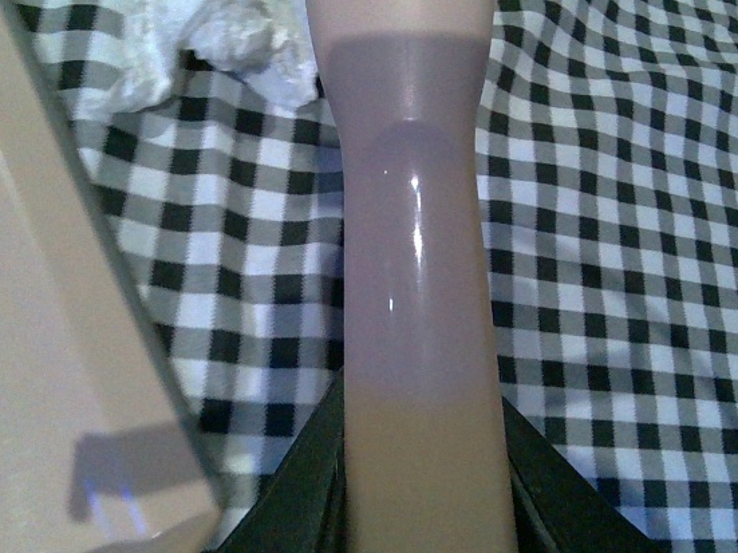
Query: How far into the scene is the point at (654,407), counting from the camera in centimeters? Leave out the unit.
Result: 20.8
Query: I want to know how far the point at (411,32) is from the beige tool handle at pixel (410,275). Answer in centimeters. Leave out the unit.
Result: 4.2
Query: How far is it from the point at (654,407) over to the point at (4,318) in centimeters? Leave out the unit.
Result: 22.4
Query: Find the distance between the point at (446,350) and the camera. Answer in centimeters. Leave out the unit.
Result: 7.8
Query: What is the depth value of the point at (391,198) in centimeters? Leave out the unit.
Result: 8.6
Query: please estimate depth for the beige tool handle at pixel (410,275)
Answer in centimeters. Leave out the unit.
Result: 8.1
Query: Between the point at (324,308) and the point at (391,198), what's the distance in centimeters? Leave out the unit.
Result: 9.3
Query: What distance is the point at (433,490) from the camera at in centimeters? Leave out the unit.
Result: 7.2
